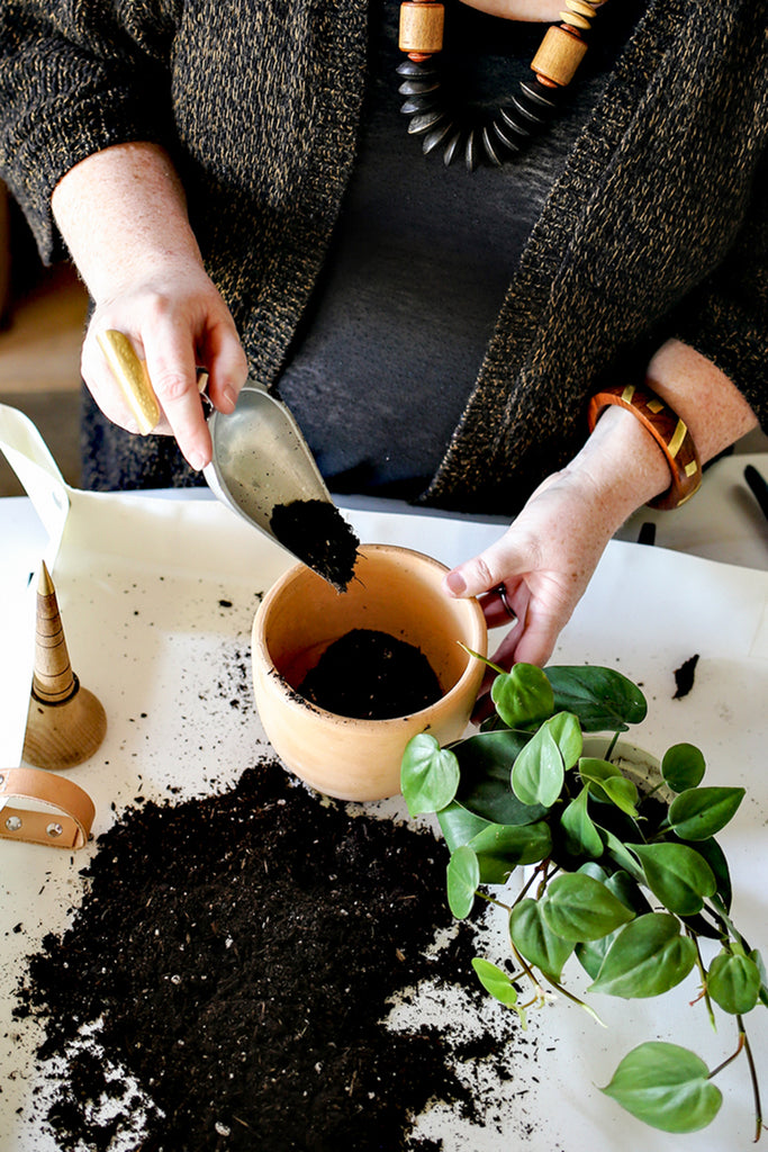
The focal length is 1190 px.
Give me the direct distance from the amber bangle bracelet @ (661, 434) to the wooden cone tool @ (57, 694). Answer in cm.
Roughly 38.2 cm in a straight line.

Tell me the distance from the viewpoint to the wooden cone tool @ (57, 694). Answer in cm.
The camera is 62.6 cm from the wooden cone tool @ (57, 694).

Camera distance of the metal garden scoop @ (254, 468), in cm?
Its depth is about 64.9 cm.

